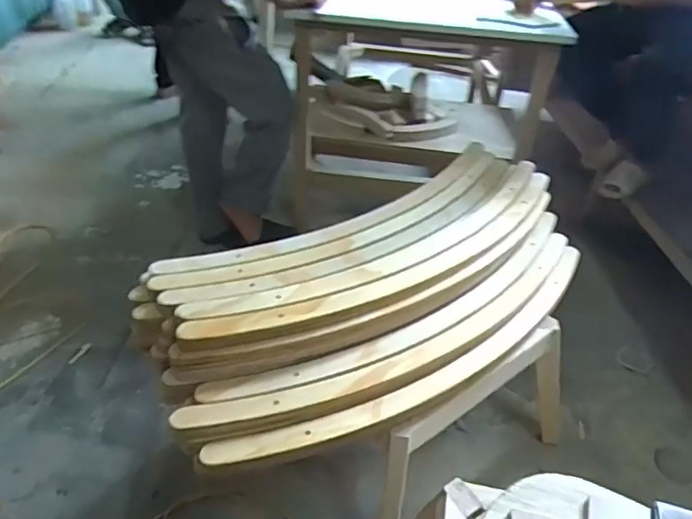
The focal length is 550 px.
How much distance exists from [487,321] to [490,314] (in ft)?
0.065

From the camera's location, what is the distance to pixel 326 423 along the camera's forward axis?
0.832 metres

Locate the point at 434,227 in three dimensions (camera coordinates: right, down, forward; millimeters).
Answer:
(188, -67, 1143)

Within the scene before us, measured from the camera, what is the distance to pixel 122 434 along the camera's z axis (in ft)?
4.370

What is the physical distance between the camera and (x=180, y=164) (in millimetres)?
2384

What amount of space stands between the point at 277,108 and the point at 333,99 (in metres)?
0.404

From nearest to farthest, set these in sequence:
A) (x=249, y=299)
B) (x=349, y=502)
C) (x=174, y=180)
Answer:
(x=249, y=299) → (x=349, y=502) → (x=174, y=180)

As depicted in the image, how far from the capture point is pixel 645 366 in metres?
1.510

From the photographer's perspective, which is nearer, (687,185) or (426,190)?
(426,190)

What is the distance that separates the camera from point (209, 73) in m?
1.580

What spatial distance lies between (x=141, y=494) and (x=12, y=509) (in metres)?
0.247

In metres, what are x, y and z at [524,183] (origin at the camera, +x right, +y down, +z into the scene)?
(0.413, -0.175, 1.242)

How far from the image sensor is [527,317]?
3.450 ft

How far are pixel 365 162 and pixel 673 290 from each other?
110.8 centimetres

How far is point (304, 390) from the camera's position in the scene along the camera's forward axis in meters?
0.846

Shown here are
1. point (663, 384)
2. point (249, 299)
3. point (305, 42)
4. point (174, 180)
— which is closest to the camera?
point (249, 299)

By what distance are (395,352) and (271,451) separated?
0.269m

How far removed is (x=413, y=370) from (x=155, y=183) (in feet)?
5.701

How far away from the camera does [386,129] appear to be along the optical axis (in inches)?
75.94

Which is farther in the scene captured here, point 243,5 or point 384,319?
point 243,5

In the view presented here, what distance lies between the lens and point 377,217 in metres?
1.193

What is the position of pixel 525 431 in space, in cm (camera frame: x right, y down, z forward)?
(44.7, 42.8, 133.6)
